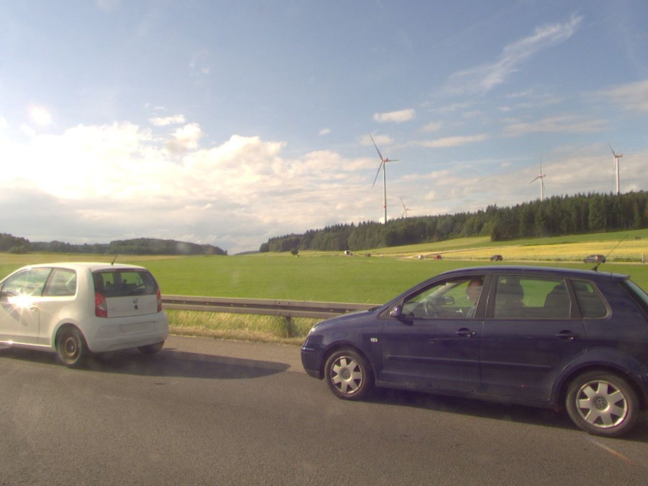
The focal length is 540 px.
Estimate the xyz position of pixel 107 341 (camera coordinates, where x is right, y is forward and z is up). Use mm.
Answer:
(-3029, 7365, -1324)

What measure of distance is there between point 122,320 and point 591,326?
5.97m

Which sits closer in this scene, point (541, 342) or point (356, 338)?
point (541, 342)

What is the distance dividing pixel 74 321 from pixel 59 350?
61 centimetres

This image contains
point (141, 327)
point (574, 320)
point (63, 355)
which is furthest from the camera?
point (141, 327)

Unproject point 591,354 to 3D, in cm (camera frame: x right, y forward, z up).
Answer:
(232, 472, -93)

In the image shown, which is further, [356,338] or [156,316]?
[156,316]

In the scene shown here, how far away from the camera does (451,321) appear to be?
6.62 m

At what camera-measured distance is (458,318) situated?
264 inches

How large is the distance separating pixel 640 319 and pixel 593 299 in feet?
3.69

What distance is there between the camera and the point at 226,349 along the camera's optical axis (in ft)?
29.9

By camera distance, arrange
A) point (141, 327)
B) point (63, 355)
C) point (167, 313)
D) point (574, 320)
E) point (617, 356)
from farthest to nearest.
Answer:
1. point (167, 313)
2. point (141, 327)
3. point (63, 355)
4. point (574, 320)
5. point (617, 356)

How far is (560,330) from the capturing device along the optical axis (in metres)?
4.83

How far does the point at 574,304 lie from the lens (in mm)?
4831

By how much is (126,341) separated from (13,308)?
1998mm

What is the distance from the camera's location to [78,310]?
24.3 feet

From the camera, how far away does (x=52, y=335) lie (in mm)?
7604

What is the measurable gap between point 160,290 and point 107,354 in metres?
1.32

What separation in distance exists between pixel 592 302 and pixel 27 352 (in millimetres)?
8302

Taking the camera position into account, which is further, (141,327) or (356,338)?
(141,327)

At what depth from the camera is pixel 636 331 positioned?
4.61 meters

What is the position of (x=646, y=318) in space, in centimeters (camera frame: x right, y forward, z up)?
(271, 458, -61)

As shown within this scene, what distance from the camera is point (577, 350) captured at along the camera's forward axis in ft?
15.5
